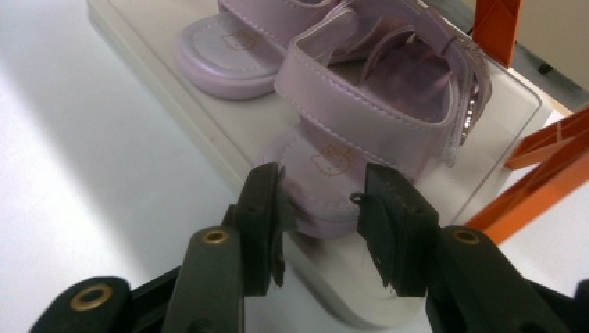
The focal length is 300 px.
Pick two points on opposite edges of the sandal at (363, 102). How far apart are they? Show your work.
Actual size ≈ 6.6 cm
Edge pixels: (313, 27), (415, 179)
Size in pixels = √((415 − 313)² + (179 − 27)²) = 183 px
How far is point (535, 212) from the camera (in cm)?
10.8
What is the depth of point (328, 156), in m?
0.121
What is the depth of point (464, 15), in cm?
186.3
